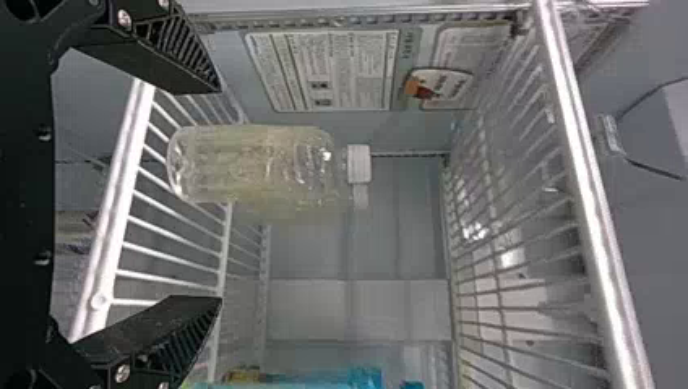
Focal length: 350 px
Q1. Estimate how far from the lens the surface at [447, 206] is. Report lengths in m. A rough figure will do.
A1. The depth is 0.53 metres.

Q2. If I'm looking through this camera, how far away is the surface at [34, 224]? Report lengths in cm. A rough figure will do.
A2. Roughly 8 centimetres.

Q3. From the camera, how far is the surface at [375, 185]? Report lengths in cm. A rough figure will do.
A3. 57 centimetres.

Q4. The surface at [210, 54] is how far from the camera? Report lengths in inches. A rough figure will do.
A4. About 13 inches.

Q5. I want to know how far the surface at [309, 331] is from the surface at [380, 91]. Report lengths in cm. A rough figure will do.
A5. Approximately 34 centimetres.

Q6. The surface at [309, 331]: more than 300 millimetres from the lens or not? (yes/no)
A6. yes

